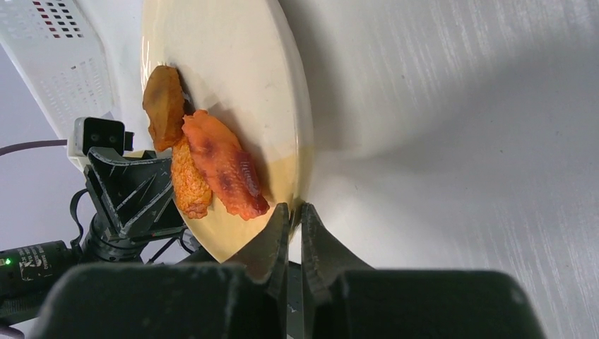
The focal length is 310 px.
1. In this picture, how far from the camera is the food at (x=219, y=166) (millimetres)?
186 mm
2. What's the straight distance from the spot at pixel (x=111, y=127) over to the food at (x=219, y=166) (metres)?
0.223 m
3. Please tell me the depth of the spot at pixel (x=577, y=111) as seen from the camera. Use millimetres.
82 mm
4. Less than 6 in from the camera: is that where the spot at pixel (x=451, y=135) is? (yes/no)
yes
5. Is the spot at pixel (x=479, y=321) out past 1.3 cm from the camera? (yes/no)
yes
